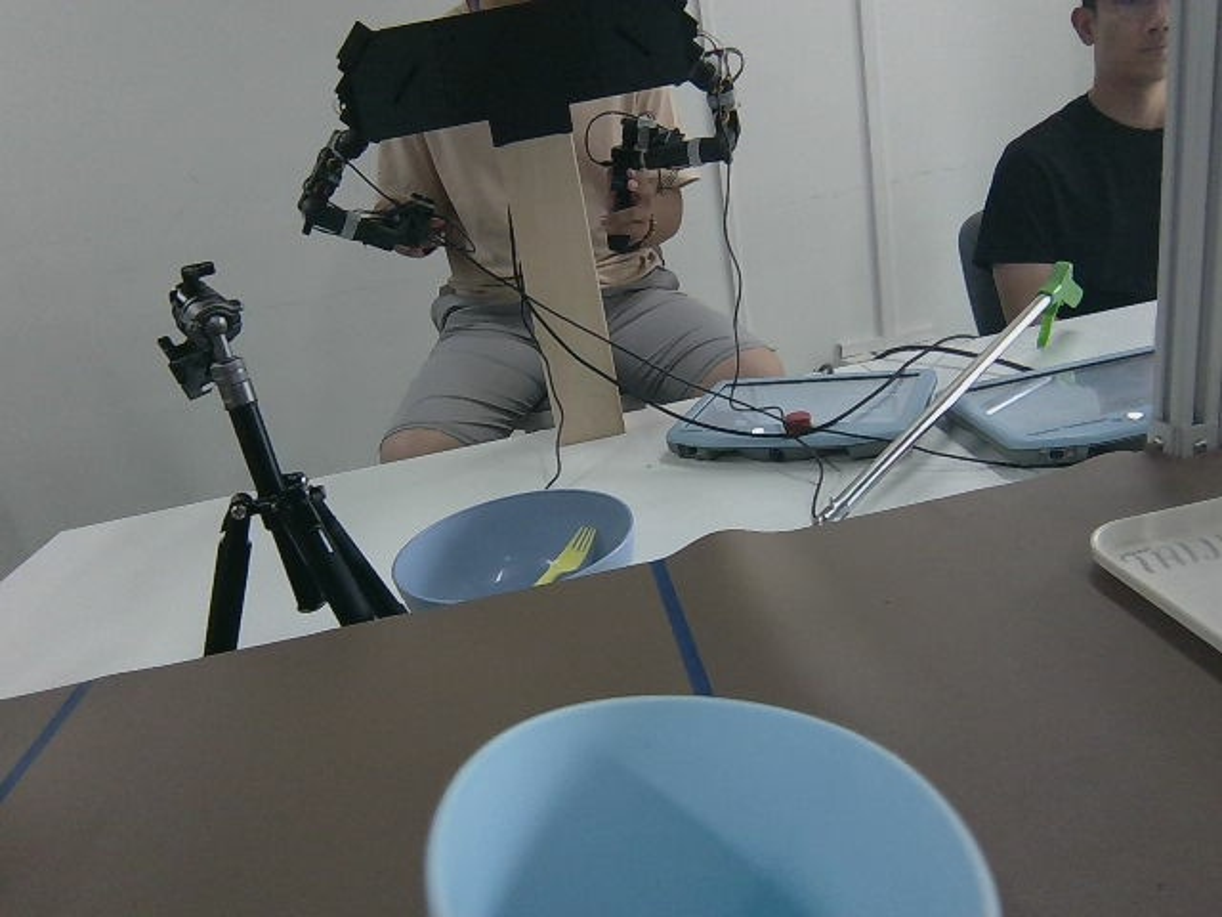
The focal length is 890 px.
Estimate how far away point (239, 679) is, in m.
0.571
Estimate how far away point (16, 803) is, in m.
0.488
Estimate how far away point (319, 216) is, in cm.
125.1
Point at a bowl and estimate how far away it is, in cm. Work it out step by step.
Location: (489, 549)
Edges: (393, 571), (631, 516)
Apparent size = sqrt((631 - 393)^2 + (571 - 516)^2) = 244 px
Actual size ≈ 19.5 cm
Depth = focal length * actual size / apparent size = 890 * 19.5 / 244 = 71.1 cm
